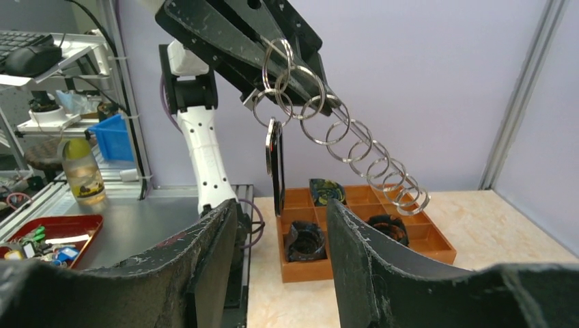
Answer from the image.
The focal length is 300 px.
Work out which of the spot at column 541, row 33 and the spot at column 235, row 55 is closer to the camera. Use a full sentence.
Looking at the spot at column 541, row 33 and the spot at column 235, row 55, the camera sits closer to the spot at column 235, row 55.
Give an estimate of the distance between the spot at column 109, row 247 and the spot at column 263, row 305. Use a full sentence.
The distance of the spot at column 109, row 247 from the spot at column 263, row 305 is about 36.9 centimeters.
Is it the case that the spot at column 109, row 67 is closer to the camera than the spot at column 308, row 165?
yes
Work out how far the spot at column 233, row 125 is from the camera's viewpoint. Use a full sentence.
From where the picture was taken, the spot at column 233, row 125 is about 78.5 centimeters away.
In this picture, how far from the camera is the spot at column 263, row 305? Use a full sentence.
Relative to the camera, the spot at column 263, row 305 sits at a depth of 52.1 centimeters.
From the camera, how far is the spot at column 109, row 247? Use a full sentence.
From the lens, the spot at column 109, row 247 is about 63.4 centimeters away.
